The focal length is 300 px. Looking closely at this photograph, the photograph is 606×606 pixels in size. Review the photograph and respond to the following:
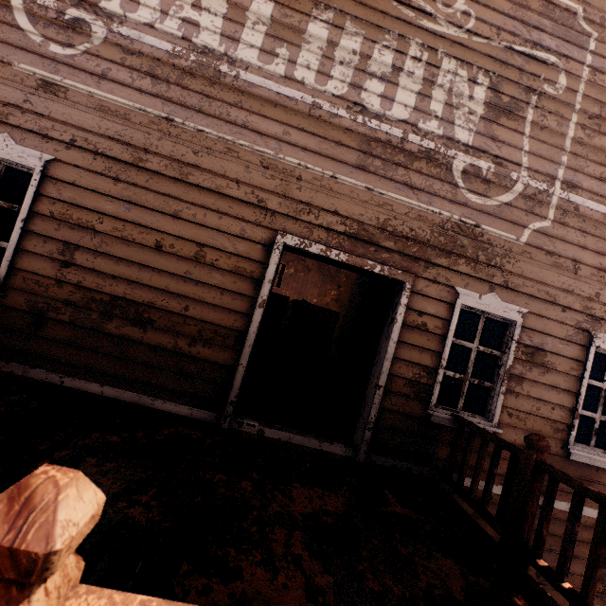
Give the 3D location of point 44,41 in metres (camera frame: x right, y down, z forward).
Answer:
(-2.92, -2.95, 3.42)

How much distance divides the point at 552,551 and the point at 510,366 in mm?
2475

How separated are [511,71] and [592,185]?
191cm

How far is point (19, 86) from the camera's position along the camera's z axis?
3373 mm

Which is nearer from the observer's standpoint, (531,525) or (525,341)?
(531,525)

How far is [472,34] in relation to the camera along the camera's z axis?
405 centimetres

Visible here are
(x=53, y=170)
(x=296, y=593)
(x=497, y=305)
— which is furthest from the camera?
(x=497, y=305)

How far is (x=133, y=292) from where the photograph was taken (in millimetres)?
3447

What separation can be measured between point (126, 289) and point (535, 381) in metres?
5.23

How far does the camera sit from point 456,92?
3.99 metres

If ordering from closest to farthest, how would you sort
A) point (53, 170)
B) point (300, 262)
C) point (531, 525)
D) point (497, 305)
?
point (531, 525) → point (53, 170) → point (497, 305) → point (300, 262)

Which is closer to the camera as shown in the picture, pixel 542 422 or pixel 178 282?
pixel 178 282

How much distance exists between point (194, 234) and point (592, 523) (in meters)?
6.34

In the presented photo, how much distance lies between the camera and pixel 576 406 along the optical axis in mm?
4016

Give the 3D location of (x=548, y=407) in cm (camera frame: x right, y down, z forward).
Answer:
(325, 138, 401)

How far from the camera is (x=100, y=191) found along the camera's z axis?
3428 millimetres

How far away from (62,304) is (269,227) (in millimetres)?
2459

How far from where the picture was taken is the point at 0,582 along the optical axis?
1.49 ft

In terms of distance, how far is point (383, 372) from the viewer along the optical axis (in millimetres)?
3637

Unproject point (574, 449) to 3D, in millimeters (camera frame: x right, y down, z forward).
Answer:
(3555, 1917, 3971)

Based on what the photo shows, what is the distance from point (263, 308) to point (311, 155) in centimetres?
197

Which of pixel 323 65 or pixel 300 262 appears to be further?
pixel 300 262

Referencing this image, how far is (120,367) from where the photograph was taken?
3410mm
